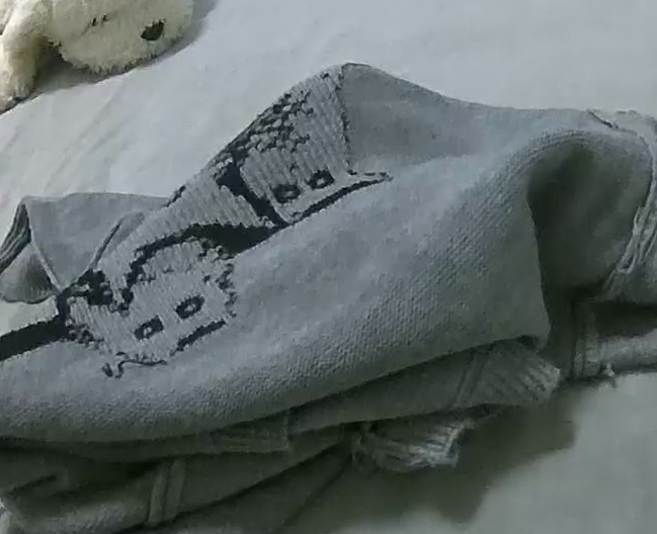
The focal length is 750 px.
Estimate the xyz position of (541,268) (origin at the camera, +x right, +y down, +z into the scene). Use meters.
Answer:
(0.067, 0.000, 0.235)

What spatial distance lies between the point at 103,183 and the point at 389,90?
21.3 cm

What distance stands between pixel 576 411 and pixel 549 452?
18 millimetres

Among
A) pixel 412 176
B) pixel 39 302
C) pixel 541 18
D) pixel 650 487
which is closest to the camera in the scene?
pixel 650 487

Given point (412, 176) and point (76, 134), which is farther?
point (76, 134)

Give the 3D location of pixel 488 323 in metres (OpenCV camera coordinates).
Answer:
(0.045, 0.015, 0.207)

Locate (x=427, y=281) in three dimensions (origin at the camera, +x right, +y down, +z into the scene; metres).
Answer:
(0.027, 0.004, 0.206)

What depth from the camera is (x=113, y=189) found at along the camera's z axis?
434 millimetres

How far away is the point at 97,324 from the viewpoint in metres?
0.24

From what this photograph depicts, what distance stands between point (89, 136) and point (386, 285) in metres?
0.36

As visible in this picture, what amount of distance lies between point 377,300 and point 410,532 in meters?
0.07

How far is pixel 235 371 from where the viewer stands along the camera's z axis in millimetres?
212

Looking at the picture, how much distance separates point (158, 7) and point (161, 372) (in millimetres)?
459

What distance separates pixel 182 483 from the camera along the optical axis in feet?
0.73

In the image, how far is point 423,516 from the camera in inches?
8.67

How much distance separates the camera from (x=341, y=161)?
0.941ft

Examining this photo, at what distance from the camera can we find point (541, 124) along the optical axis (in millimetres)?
296

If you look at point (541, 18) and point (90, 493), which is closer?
point (90, 493)

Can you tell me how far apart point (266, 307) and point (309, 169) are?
0.07 metres

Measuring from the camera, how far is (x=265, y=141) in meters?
0.28

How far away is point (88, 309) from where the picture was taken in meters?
0.24

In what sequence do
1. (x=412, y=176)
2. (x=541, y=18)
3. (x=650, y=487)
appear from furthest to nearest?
(x=541, y=18) > (x=412, y=176) > (x=650, y=487)

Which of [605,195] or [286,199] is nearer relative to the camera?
[605,195]
